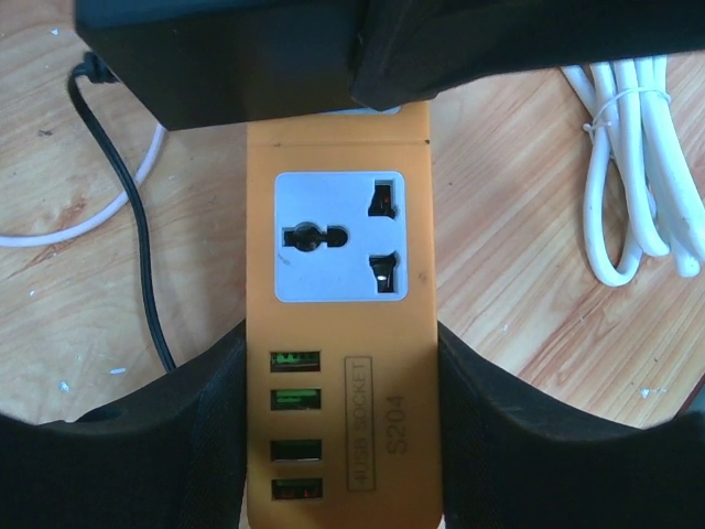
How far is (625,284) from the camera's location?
0.21 m

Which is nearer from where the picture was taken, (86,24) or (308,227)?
(86,24)

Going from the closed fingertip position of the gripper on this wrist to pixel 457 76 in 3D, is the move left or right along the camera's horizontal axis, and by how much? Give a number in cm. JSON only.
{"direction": "right", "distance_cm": 2.3}

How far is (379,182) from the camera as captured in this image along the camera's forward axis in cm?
12.8

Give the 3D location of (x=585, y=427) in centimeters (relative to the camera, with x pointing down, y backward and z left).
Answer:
(2.4, -6.9, -3.4)

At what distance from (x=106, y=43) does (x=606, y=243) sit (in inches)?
8.09

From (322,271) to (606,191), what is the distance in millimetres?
161

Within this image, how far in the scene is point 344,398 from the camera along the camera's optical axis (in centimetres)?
11.7

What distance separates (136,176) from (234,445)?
0.290ft

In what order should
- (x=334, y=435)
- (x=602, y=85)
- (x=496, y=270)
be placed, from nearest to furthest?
(x=334, y=435)
(x=496, y=270)
(x=602, y=85)

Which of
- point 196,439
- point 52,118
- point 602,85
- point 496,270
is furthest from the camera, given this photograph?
point 602,85

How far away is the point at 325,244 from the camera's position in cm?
12.4

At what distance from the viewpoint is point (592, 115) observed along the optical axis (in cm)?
22.2

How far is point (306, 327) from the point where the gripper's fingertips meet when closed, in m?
0.03

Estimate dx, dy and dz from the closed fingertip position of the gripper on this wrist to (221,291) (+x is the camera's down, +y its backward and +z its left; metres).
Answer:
(-0.011, -0.002, 0.039)

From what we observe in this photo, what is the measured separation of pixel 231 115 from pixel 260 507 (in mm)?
97

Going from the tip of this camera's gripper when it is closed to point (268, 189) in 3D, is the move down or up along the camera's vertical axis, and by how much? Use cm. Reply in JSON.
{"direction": "up", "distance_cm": 4.0}

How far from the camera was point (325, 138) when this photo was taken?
0.13 metres

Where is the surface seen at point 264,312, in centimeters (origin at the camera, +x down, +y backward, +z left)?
(1.2, -12.0, 2.2)

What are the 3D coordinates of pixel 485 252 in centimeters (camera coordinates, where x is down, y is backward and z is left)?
(-0.5, -18.9, -5.3)

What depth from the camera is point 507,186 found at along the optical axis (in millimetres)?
199

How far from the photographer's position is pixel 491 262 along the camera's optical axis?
0.622ft

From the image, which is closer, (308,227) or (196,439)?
(196,439)

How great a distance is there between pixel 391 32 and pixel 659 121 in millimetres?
164

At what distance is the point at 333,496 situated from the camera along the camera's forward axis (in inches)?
4.48

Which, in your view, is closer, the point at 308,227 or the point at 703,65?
the point at 308,227

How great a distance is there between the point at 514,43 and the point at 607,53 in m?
0.01
